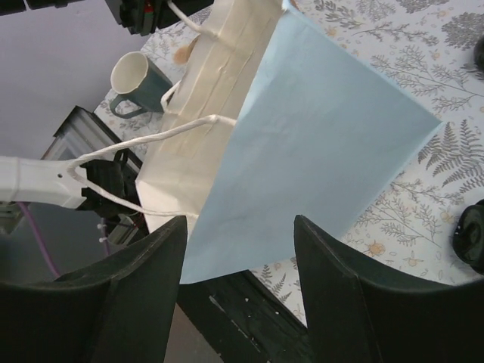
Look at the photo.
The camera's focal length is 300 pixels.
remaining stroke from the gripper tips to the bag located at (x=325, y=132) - 10.4 centimeters
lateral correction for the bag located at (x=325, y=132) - right
